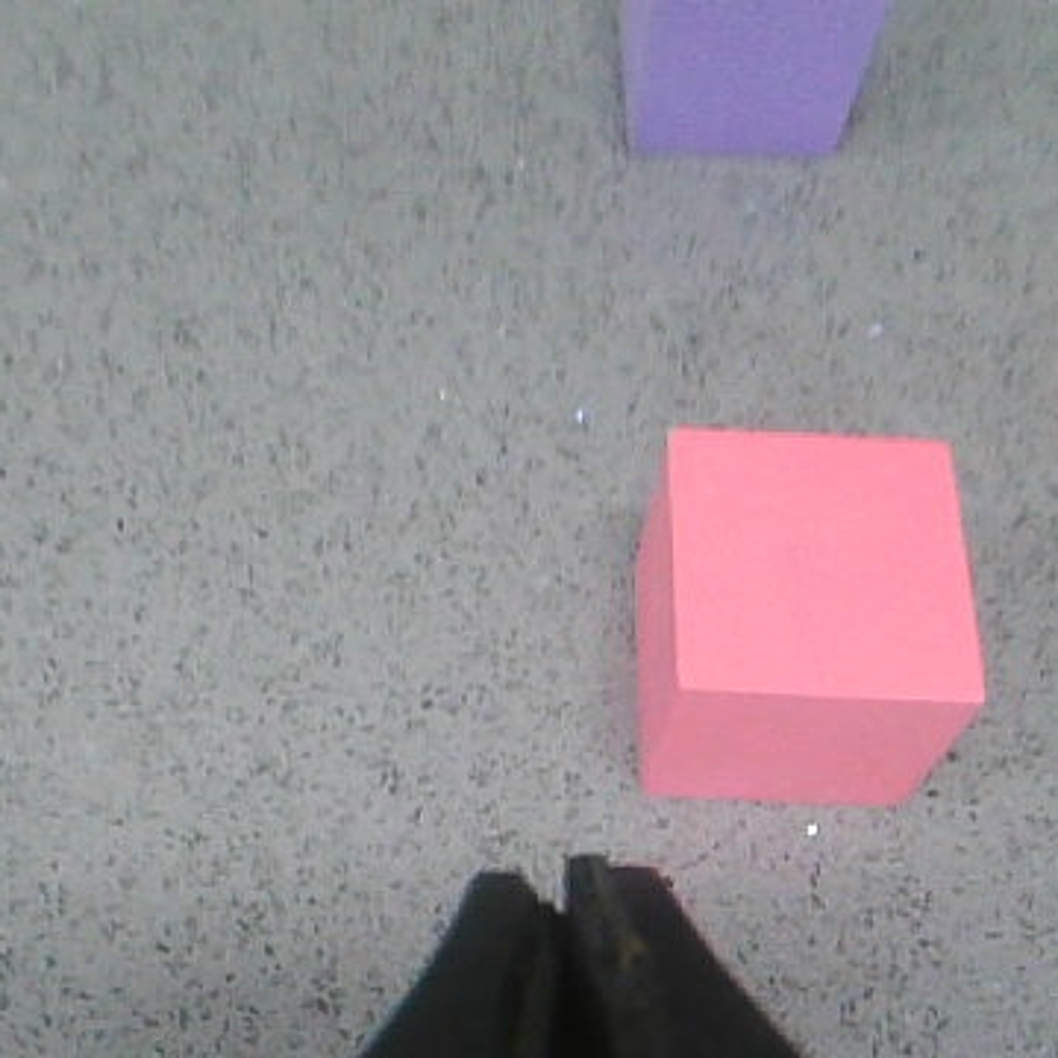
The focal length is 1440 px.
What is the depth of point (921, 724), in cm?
28.7
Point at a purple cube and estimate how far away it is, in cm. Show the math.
Position in the image: (727, 74)
Edge pixels: (624, 77), (862, 77)
Apparent size = 862 − 624 = 238 px
True size ≈ 6.5 cm
Depth = focal length × true size / apparent size = 1440 × 6.5 / 238 = 39.3 cm
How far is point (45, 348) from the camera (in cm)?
37.0
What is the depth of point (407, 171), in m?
0.406
